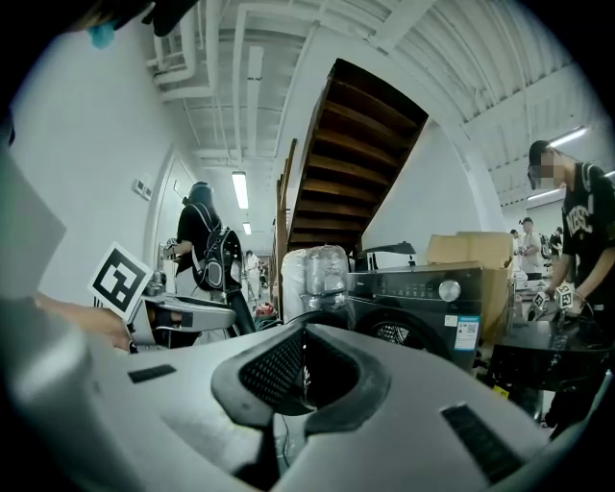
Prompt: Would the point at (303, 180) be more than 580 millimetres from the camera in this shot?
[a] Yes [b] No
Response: [a] Yes

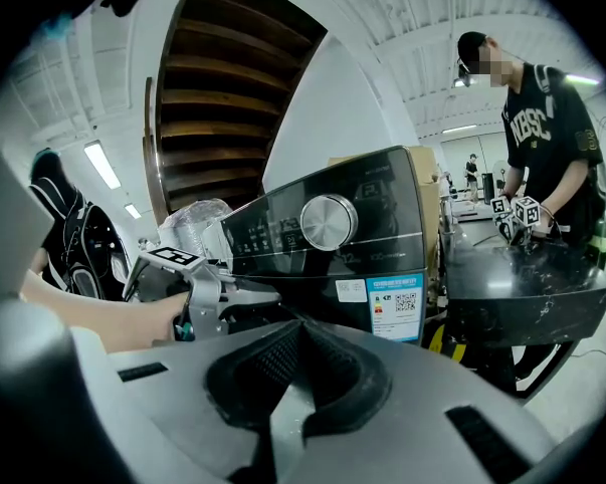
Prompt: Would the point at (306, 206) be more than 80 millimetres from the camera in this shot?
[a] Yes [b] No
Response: [a] Yes

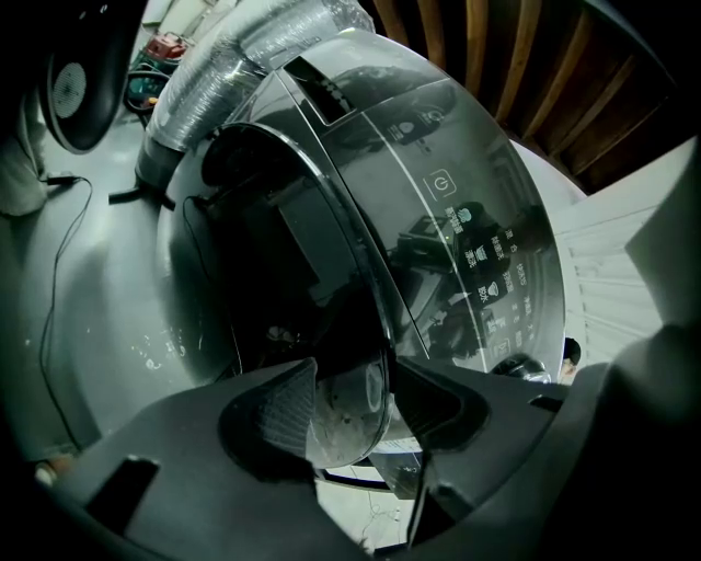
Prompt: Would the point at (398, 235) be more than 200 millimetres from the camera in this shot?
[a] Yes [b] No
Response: [b] No

